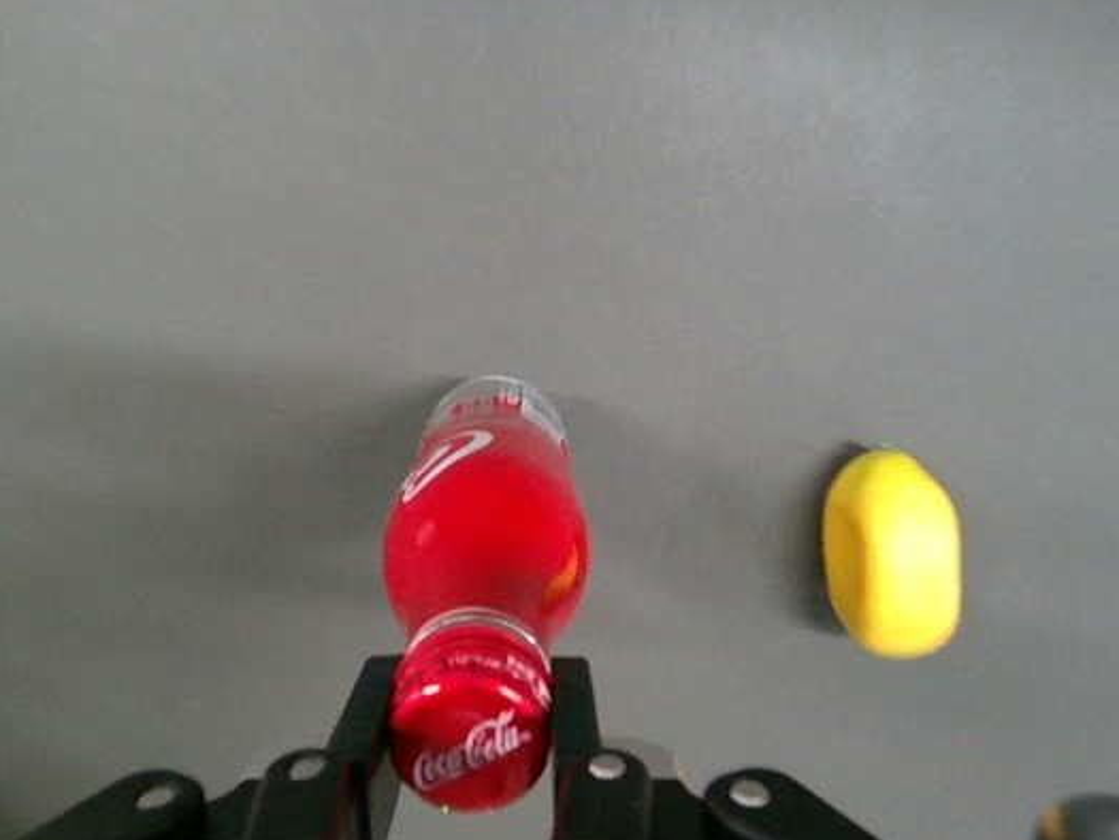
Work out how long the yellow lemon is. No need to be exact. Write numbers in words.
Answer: Eight centimetres.
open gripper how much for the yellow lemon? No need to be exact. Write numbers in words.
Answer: Five centimetres.
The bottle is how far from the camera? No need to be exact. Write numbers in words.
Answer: Seventeen centimetres.
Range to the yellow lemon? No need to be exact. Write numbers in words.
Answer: Thirty-one centimetres.
